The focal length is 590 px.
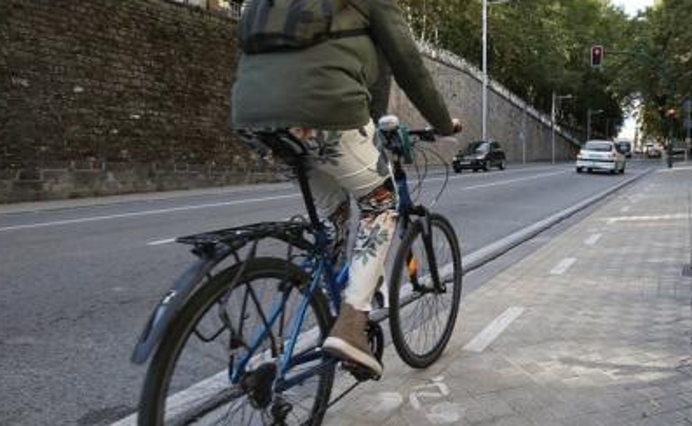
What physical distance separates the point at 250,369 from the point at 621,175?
24.9 m

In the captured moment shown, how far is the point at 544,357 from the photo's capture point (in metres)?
3.26

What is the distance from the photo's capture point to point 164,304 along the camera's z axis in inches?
73.5

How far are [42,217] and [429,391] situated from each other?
1005cm

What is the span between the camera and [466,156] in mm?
28427

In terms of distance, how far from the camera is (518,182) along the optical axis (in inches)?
732

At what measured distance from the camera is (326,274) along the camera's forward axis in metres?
2.41

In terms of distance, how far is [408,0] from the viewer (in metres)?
29.3

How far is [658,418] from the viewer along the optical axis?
2407 millimetres

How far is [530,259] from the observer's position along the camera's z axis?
627 cm

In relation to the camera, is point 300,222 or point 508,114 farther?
point 508,114

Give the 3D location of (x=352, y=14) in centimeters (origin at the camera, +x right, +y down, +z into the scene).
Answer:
(4, -70, 210)

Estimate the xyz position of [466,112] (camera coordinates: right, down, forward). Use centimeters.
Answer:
(898, -740, 4238)

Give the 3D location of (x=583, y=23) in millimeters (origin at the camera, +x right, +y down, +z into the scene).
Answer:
(26647, -21274, 62396)

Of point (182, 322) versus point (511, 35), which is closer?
point (182, 322)

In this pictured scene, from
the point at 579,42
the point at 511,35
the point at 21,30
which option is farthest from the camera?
the point at 579,42

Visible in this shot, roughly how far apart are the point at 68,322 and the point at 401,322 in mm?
2410

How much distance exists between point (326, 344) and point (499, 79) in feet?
189

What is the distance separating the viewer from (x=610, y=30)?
204 ft

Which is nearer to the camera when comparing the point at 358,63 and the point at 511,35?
the point at 358,63

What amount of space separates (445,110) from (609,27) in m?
70.1

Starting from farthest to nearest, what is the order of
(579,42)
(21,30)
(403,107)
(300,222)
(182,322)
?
(579,42) → (403,107) → (21,30) → (300,222) → (182,322)

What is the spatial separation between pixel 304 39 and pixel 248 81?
0.27 metres
